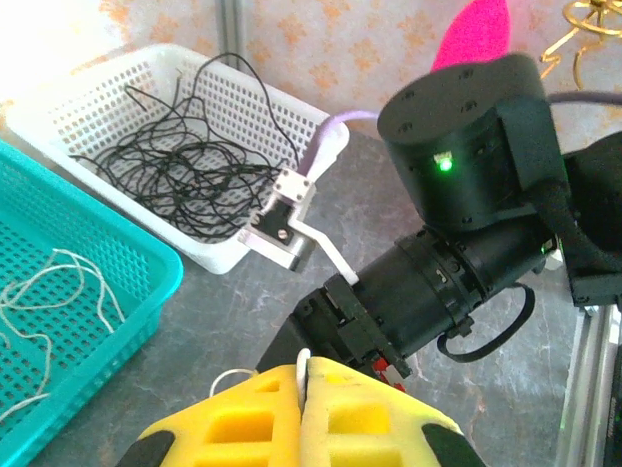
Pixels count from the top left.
The estimated depth of the spot at pixel (145, 135) from the camera is 0.60 meters.
The nearer to the camera, of the spot at pixel (469, 218) and the spot at pixel (421, 380), is the spot at pixel (469, 218).
Weighing the spot at pixel (378, 428) against the spot at pixel (566, 233) for camera distance, the nearer is the spot at pixel (378, 428).
